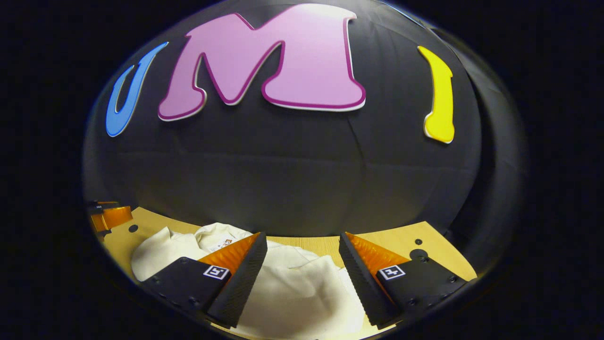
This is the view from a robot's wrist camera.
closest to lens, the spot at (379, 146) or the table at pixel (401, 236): The spot at (379, 146)
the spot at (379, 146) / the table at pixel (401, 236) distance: 30.1cm
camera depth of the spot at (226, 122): 19.4cm
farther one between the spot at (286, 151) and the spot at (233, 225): The spot at (233, 225)
